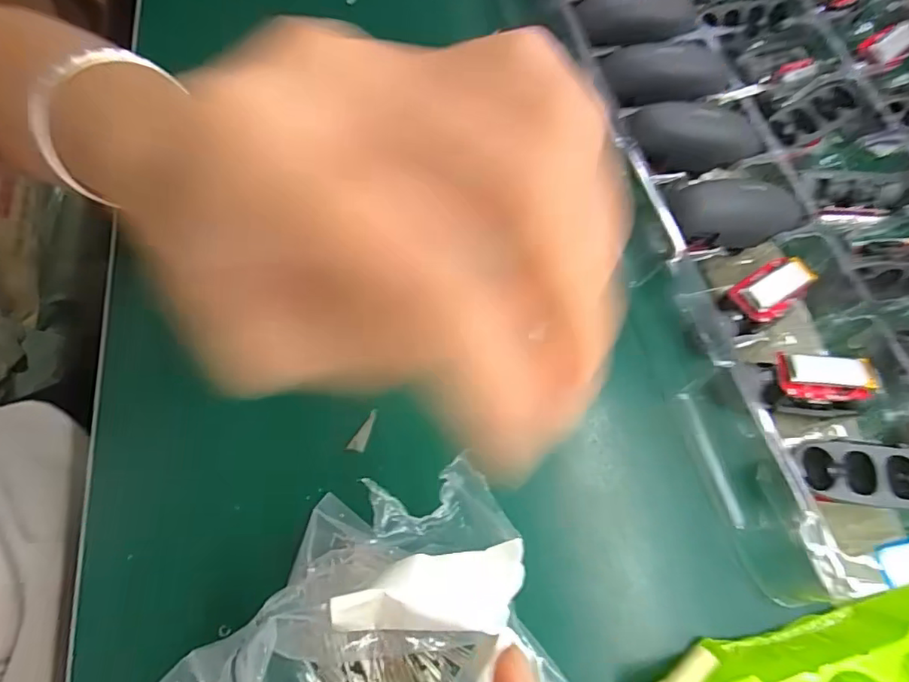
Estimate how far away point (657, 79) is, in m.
0.267
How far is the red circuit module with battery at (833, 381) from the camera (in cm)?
22.3
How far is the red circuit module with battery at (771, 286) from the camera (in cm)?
24.0
